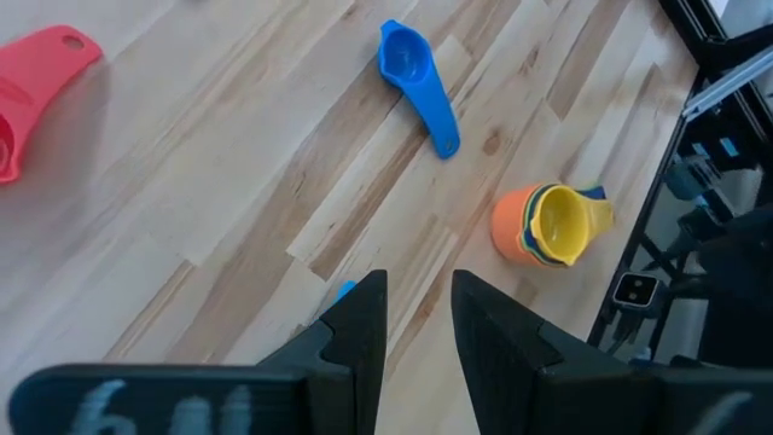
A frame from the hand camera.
(1) Tell me whether the jaws would still fall short of the red measuring cup once pushed 10 inches along their axis.
Solution: nope
(2) Compute the x-y correction (end-effector frame, no approach) needed to point the gripper at the red measuring cup.
Solution: left by 8.9 inches; up by 2.6 inches
